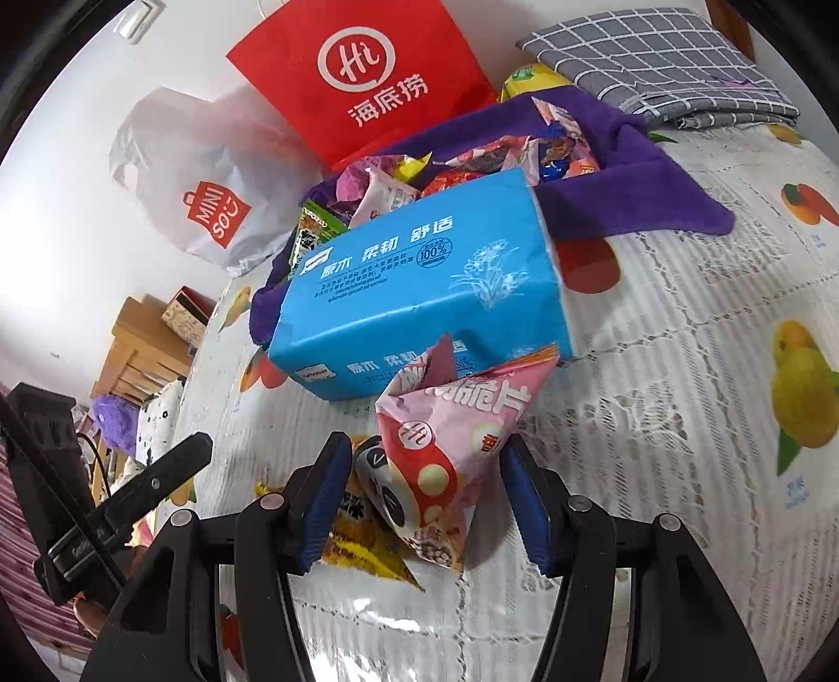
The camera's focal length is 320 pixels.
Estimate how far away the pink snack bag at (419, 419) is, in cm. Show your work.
Actual size ~ 4.3 cm
Edge pixels: (377, 400), (497, 455)
Size in pixels = sqrt((497 - 377)**2 + (455 - 400)**2) = 132 px
Distance = focal length * actual size / size in pixels = 320 * 4.3 / 132 = 10.4 cm
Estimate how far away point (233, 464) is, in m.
0.229
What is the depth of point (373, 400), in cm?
18.7
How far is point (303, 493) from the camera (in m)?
0.080
